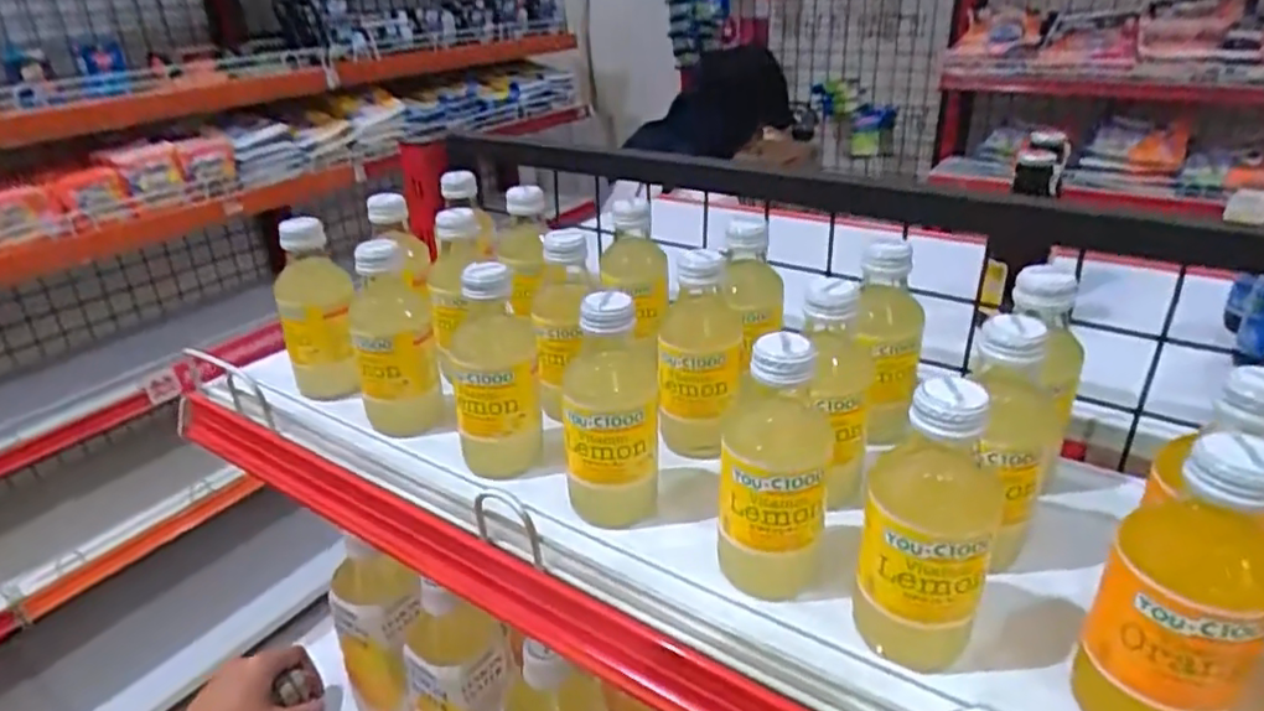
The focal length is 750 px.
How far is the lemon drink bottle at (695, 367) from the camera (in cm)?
46.6
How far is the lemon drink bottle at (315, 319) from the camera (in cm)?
53.9
